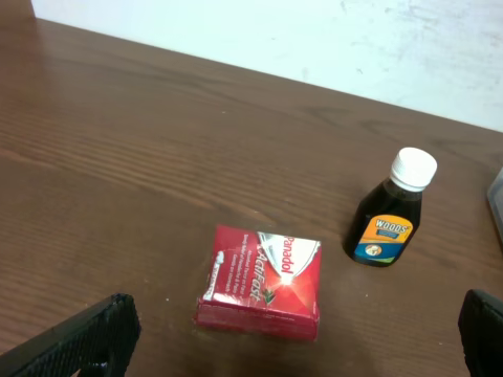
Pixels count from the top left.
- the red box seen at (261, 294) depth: 23 cm
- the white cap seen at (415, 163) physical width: 3 cm
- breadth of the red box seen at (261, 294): 8 cm
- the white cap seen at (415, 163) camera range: 25 cm
